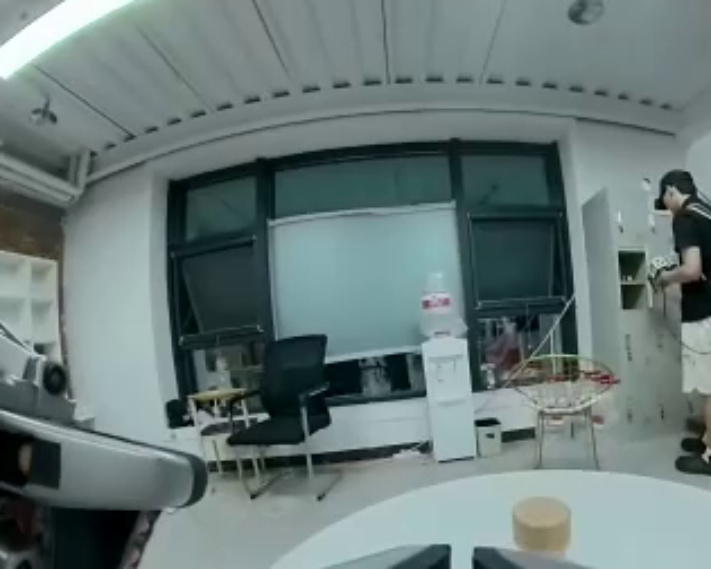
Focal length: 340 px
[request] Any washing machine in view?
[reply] no
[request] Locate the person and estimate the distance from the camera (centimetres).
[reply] (700, 333), 118 cm
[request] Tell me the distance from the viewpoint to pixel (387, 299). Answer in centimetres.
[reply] 296 cm
